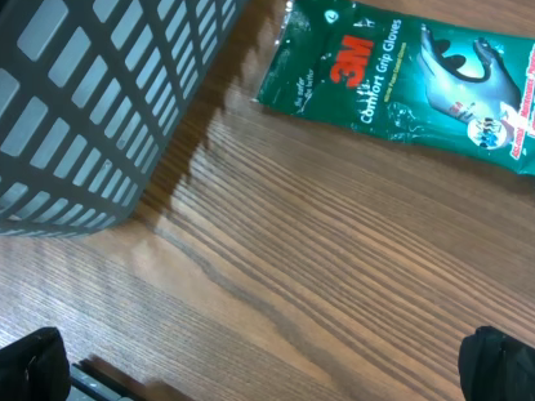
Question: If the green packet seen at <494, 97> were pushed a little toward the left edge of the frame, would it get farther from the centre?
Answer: No.

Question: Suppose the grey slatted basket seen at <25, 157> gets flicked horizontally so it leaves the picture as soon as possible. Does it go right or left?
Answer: Left.

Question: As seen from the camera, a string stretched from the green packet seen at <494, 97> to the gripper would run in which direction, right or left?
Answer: Left.

